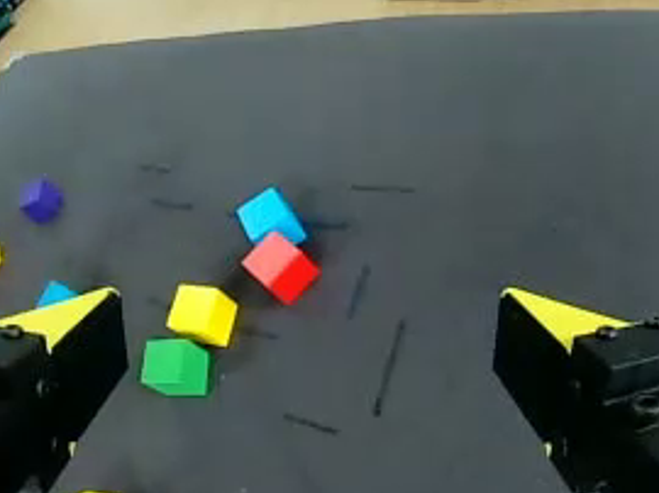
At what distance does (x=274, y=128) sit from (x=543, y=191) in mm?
226

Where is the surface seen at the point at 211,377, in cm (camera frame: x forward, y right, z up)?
(32.5, -7.5, -8.8)

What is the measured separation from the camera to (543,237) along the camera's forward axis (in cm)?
28.4

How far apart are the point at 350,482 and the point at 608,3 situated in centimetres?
149.8

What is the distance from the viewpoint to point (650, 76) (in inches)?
11.71

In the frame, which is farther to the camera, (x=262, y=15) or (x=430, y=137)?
(x=262, y=15)

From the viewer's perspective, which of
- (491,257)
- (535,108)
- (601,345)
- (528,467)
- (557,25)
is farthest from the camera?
(557,25)

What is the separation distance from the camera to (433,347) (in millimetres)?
282

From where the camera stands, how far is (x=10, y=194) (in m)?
0.545

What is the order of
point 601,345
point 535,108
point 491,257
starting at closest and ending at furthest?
point 601,345 < point 491,257 < point 535,108

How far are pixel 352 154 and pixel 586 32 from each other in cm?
20.7

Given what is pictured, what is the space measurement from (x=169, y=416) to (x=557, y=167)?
29.6cm

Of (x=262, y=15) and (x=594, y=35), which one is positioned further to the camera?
(x=262, y=15)

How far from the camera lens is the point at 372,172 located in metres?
0.359

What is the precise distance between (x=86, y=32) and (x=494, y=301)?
9.456 feet

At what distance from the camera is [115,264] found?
16.24 inches

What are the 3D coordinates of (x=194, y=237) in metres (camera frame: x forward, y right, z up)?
(0.395, -0.105, 0.004)

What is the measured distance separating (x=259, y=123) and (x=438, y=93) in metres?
0.155

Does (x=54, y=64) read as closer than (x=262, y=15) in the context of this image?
Yes

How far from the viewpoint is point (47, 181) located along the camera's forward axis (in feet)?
1.552

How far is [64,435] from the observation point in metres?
0.084

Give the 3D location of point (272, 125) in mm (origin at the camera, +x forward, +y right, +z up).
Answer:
(423, -48, 101)

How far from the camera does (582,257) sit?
0.269 m
